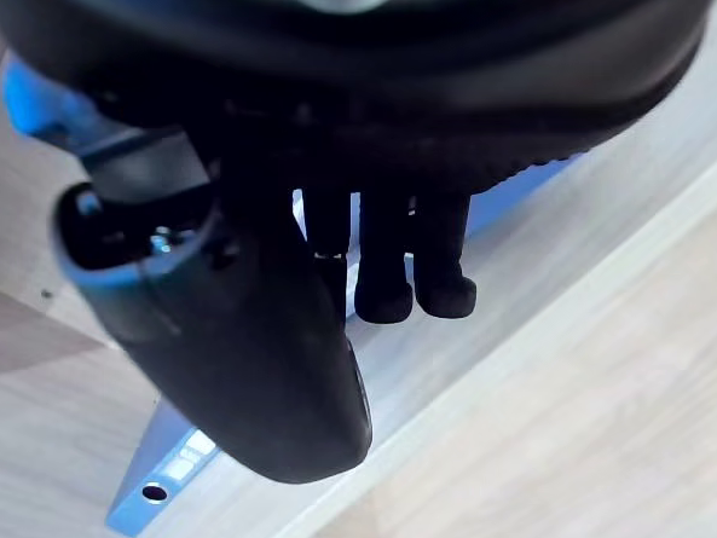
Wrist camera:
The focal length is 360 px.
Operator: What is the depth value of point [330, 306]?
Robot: Somewhere near 3.1 in.
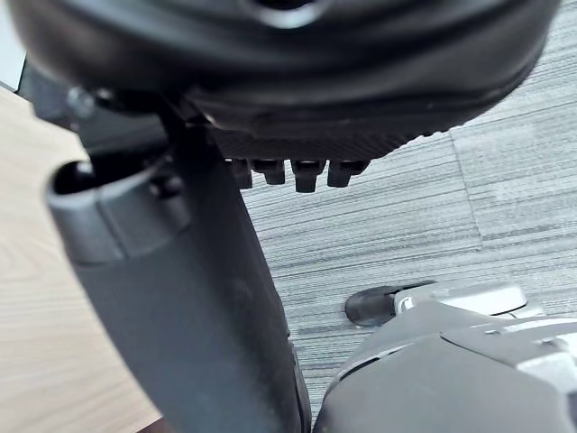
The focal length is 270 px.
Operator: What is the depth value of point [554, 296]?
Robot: Somewhere near 18.9 in.
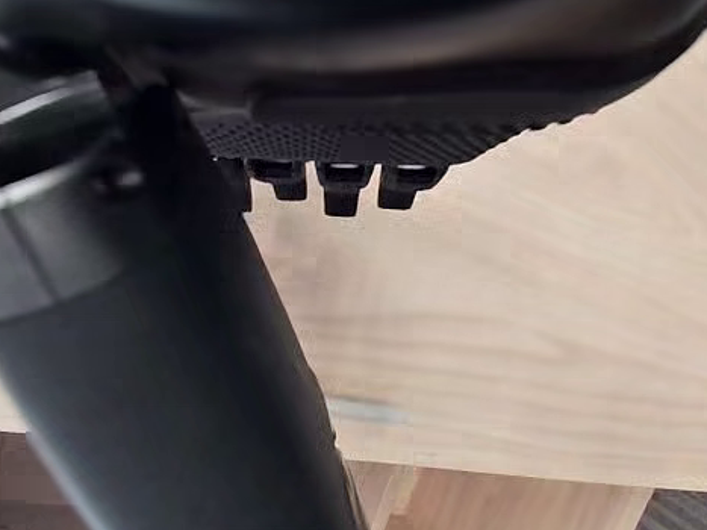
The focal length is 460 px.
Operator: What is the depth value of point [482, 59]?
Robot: Somewhere near 2.2 in.
